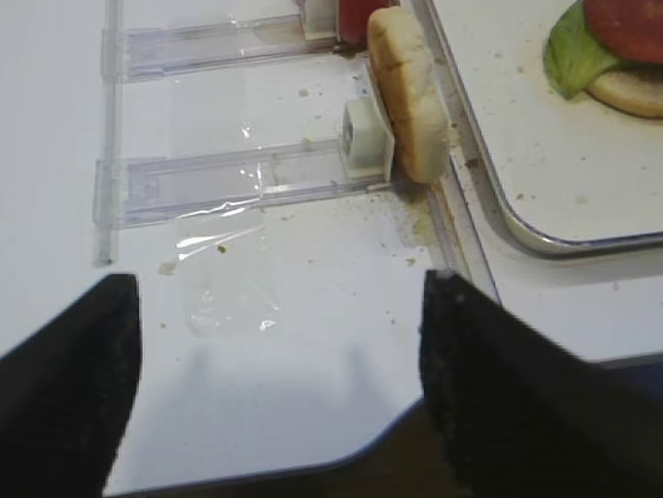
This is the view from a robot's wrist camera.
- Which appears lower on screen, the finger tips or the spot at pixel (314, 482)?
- The spot at pixel (314, 482) is lower in the camera image.
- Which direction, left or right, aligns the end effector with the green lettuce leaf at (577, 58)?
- Going by the photo, right.
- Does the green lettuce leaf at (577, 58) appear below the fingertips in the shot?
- No.
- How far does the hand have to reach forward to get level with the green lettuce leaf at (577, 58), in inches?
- It's 9.3 inches.
